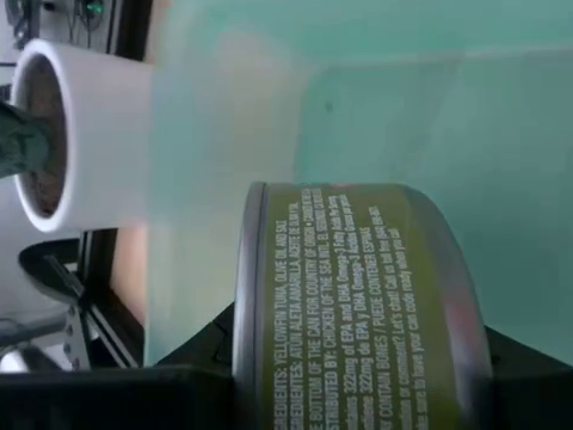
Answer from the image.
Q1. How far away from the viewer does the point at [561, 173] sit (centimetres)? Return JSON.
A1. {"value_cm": 11.3}

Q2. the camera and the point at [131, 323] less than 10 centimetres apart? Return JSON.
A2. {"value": false}

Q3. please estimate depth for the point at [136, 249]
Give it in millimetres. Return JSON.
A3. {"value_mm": 287}

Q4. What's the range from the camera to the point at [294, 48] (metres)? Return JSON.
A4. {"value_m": 0.181}

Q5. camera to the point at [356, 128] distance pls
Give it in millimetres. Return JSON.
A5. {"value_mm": 160}

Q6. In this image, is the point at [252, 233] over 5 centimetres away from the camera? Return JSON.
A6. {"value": true}

